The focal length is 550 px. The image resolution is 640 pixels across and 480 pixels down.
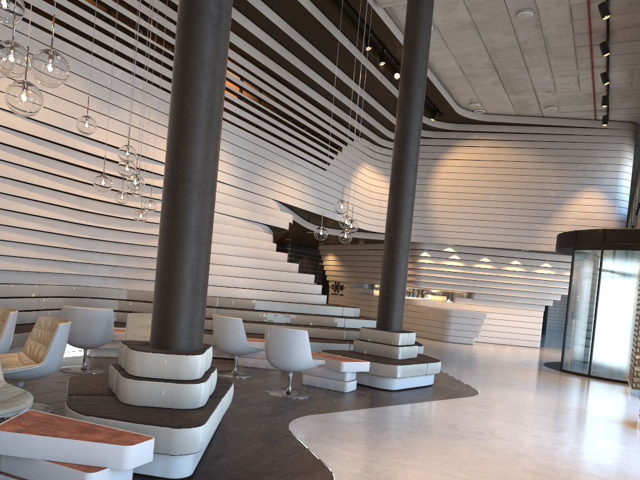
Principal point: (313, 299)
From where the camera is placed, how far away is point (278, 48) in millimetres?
10049

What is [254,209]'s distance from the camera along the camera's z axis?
10.5 metres

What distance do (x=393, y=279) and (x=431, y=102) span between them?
794cm

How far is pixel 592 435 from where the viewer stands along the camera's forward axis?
5558mm

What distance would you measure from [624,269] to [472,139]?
6.51m

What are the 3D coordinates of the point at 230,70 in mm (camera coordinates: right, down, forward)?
(-1453, -4032, 9688)

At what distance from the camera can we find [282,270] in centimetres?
1005

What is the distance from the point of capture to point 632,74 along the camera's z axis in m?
11.3

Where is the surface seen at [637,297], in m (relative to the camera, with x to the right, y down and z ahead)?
(5.76, -0.04, 9.80)

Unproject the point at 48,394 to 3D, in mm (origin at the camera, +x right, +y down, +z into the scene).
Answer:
(-2506, 893, 5208)

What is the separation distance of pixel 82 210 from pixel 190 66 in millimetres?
4689

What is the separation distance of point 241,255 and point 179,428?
662 centimetres

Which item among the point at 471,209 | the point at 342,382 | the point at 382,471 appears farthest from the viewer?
the point at 471,209

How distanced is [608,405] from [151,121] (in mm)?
7511

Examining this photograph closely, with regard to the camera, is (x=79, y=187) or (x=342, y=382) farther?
(x=79, y=187)

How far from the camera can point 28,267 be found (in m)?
7.19

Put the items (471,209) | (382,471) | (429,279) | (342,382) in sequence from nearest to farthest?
(382,471)
(342,382)
(471,209)
(429,279)

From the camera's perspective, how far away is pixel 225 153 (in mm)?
9606

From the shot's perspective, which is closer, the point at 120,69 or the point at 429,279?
the point at 120,69

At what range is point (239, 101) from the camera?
979 centimetres

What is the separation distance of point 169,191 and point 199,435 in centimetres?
168

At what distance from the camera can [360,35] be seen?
10.4 meters

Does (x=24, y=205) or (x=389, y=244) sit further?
(x=389, y=244)
